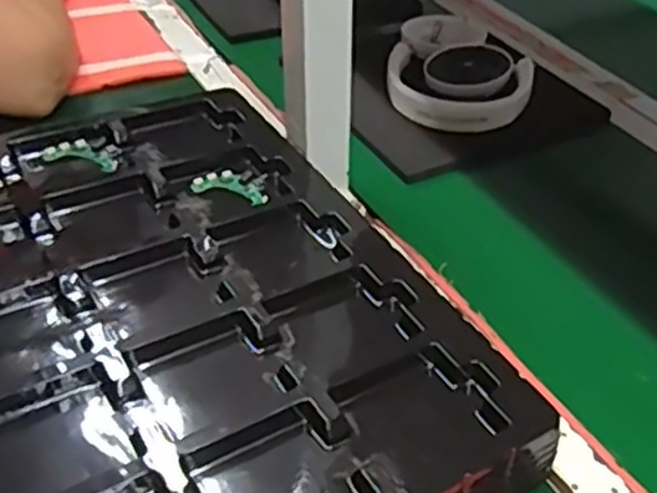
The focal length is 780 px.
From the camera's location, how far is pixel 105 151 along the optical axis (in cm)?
67.9

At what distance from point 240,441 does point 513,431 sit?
15.1 centimetres

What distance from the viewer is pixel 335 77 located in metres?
0.626

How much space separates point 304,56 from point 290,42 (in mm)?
25

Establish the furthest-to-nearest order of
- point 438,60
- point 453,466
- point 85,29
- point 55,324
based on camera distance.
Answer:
point 85,29 > point 438,60 > point 55,324 > point 453,466

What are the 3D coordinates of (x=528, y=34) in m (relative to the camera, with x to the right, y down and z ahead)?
(0.252, -0.267, 0.974)

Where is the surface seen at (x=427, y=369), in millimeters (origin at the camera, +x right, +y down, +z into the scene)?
(62, 77, 486)

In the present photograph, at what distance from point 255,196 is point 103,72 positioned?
0.977 feet

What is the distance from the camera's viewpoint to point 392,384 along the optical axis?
480 mm

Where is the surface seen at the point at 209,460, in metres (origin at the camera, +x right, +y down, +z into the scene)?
(-0.063, 0.116, 0.430)

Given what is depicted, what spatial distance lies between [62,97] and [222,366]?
1.305 feet

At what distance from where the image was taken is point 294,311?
52.9 cm

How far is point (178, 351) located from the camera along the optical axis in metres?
0.499

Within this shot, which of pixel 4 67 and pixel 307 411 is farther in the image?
pixel 4 67

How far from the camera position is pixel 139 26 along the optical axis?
0.967 metres

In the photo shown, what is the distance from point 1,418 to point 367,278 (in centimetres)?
23.3

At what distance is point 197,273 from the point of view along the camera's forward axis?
562mm

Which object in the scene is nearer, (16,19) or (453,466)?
(453,466)

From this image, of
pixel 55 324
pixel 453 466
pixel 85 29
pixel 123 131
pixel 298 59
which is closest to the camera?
pixel 453 466

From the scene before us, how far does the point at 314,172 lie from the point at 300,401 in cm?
25.7

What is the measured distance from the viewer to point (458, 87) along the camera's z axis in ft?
2.603

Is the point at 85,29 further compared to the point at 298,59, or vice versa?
the point at 85,29

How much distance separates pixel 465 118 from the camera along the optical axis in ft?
2.501
